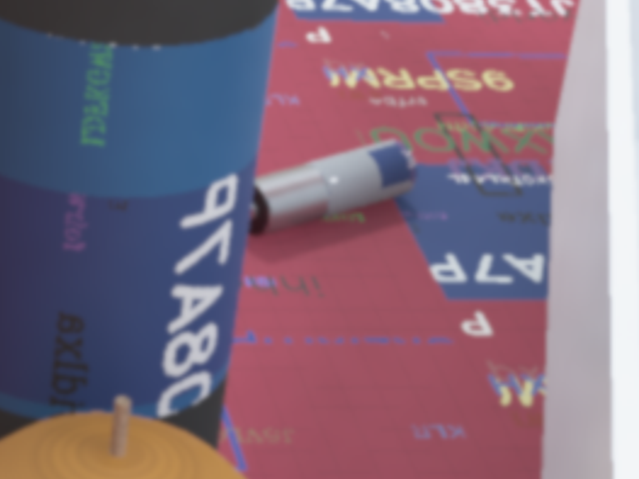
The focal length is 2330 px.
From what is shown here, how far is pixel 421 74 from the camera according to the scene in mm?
677

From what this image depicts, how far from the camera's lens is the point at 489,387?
529mm

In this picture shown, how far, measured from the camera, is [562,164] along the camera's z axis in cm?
59.9

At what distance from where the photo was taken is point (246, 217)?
0.43 meters

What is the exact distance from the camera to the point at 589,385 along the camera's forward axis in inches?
16.95

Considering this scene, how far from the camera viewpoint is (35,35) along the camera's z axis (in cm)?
38.6

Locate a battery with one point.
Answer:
(331, 186)

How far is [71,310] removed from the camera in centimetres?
40.9

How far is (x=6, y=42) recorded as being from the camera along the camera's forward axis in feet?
1.28
